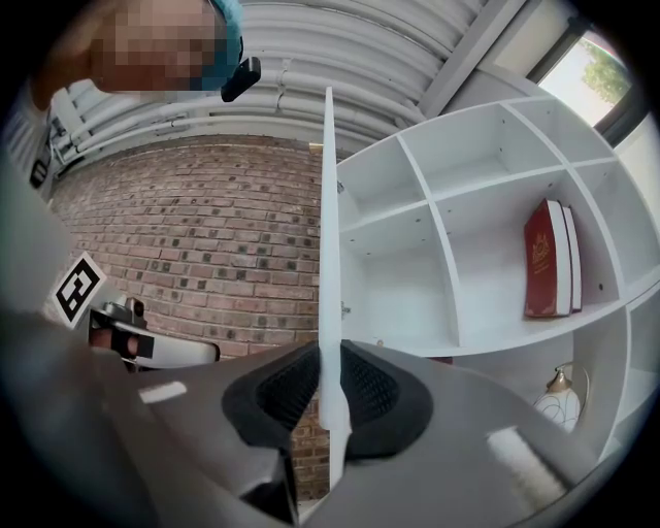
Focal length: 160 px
The cabinet door seen at (329, 257) is less than 200 millimeters from camera, true? (Y/N) Answer: Y.
What's the depth of point (380, 300) in this frame (mm)? Answer: 550
Is it point (429, 364) or the open shelves seen at (458, 255) that's closer to the camera? Answer: point (429, 364)
